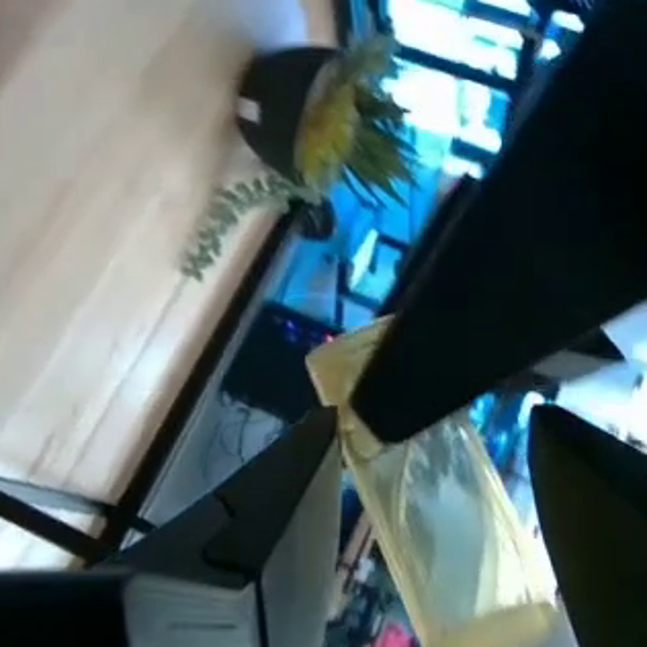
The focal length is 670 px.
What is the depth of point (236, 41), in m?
0.447
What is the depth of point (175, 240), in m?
0.470
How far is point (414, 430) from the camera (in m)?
0.107
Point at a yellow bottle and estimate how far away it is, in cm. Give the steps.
Pixel: (473, 582)
Edges: (371, 522), (493, 470)
Size in pixels = √((493 − 371)² + (522 − 470)²) = 133 px
Real size ≈ 2.3 cm
Distance from the camera = focal length × real size / size in pixels = 670 × 2.3 / 133 = 11.6 cm
